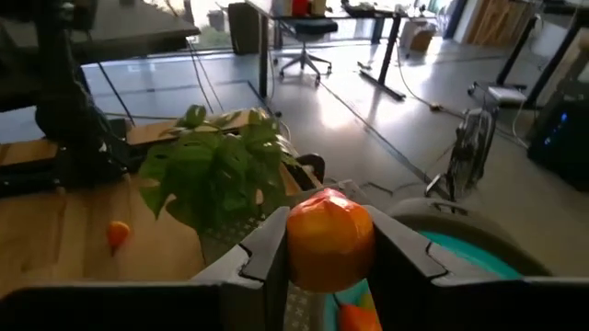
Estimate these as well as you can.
Checking the spot at column 61, row 191 against the round orange toy fruit at column 329, row 235, the one with less depth is the round orange toy fruit at column 329, row 235.
The vector from the round orange toy fruit at column 329, row 235 to the spot at column 457, row 180 has a length of 1.8 meters.
The camera is separated from the spot at column 525, row 200 by 1.9 meters.
Comparing how far the spot at column 464, row 61 and the spot at column 457, row 180 are from the camera, the nearer is the spot at column 457, row 180.
The camera sees the spot at column 548, row 231 at a depth of 1.7 meters.
In camera coordinates, the spot at column 147, row 29 has a depth of 0.9 meters.
